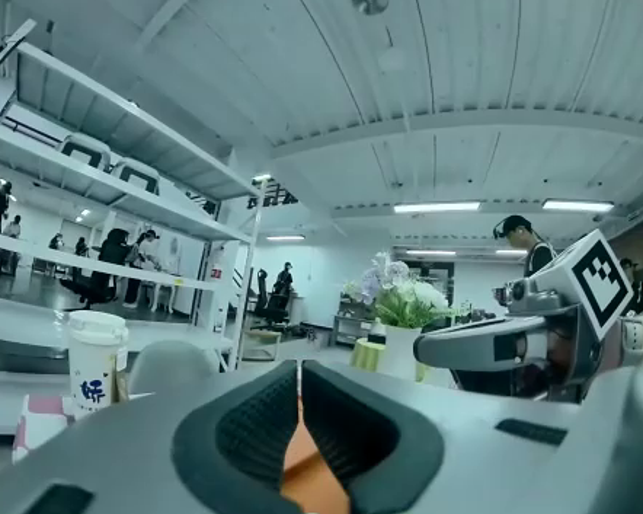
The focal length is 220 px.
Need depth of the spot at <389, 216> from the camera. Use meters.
3.99
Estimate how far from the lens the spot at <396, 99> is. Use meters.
1.81
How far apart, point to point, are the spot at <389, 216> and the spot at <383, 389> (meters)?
4.19
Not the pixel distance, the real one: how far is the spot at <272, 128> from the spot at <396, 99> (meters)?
1.41
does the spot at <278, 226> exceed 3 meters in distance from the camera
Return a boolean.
True
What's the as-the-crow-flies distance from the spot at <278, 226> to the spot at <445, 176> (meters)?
3.41
